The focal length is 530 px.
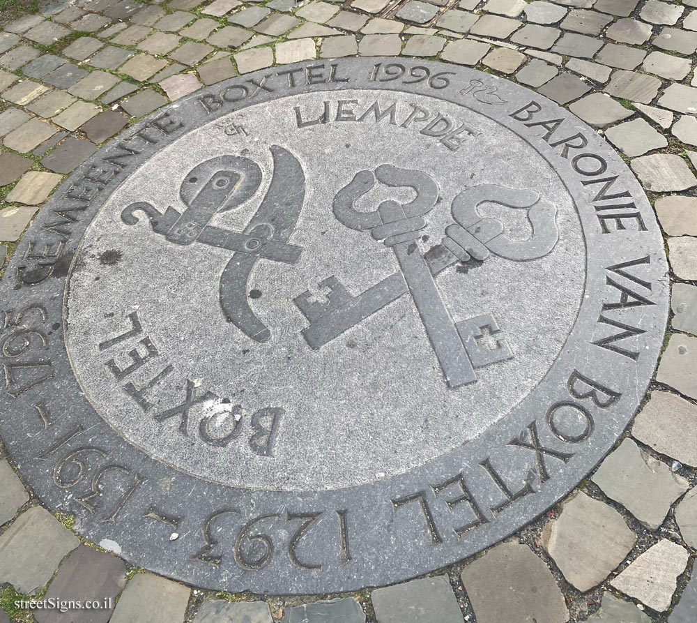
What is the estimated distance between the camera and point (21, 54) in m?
4.05

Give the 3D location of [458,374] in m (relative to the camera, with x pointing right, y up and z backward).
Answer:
(0.45, -0.26, -2.17)

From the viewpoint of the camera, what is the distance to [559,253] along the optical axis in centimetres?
246

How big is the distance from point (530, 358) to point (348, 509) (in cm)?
95

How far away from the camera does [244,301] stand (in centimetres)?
248

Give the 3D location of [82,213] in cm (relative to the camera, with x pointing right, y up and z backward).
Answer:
(-147, 54, -293)

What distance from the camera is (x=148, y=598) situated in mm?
1836

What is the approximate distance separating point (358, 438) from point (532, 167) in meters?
1.70

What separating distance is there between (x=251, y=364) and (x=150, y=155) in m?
1.64

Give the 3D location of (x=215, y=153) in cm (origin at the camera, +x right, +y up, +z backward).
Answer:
(-78, 93, -312)

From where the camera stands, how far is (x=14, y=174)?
126 inches

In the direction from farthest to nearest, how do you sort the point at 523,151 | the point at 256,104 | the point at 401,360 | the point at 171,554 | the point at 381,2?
the point at 381,2, the point at 256,104, the point at 523,151, the point at 401,360, the point at 171,554

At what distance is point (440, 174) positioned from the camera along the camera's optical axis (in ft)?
9.18

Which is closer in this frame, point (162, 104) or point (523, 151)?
point (523, 151)

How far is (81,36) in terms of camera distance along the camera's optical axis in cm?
410

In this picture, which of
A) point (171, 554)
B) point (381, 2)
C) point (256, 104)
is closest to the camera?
point (171, 554)

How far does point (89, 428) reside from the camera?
86.7 inches

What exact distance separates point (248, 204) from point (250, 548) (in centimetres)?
172

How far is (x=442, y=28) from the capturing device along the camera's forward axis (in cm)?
365

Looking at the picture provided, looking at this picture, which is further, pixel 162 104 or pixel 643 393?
pixel 162 104

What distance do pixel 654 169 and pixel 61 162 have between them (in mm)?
3341

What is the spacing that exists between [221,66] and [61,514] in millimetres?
2953
